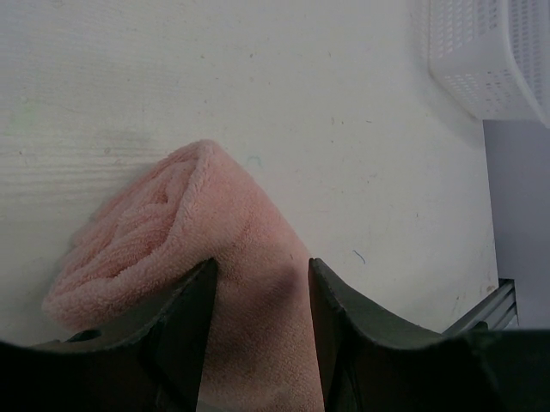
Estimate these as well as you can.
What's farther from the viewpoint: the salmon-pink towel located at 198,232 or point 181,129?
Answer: Looks like point 181,129.
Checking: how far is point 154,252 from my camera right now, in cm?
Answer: About 12.7 cm from the camera.
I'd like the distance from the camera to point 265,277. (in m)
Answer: I'd say 0.148 m.
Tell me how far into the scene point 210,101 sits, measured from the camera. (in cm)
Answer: Roughly 22.7 cm from the viewpoint.
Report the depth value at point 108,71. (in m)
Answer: About 0.184 m.
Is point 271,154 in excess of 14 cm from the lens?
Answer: Yes
